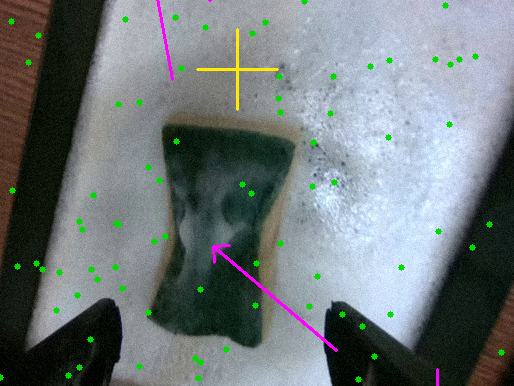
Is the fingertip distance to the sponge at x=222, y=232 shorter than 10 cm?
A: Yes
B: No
A
